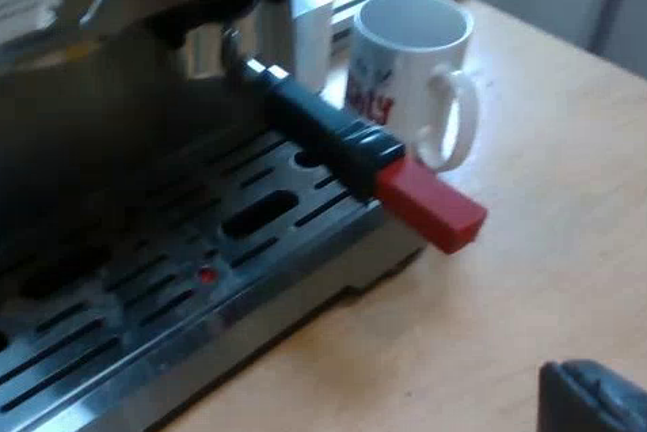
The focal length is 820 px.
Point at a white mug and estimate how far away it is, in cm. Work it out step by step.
Position in the image: (389, 59)
Opposite edges: (347, 81), (472, 81)
Size in the image = 472 − 347 = 125 px
True size ≈ 8.9 cm
Depth = focal length × true size ÷ size in the image = 820 × 8.9 ÷ 125 = 58.4 cm
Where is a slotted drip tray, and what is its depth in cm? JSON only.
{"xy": [40, 324], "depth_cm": 41.9}
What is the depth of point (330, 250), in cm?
46.4
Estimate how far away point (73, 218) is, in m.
0.476
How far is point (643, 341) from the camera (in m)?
0.488
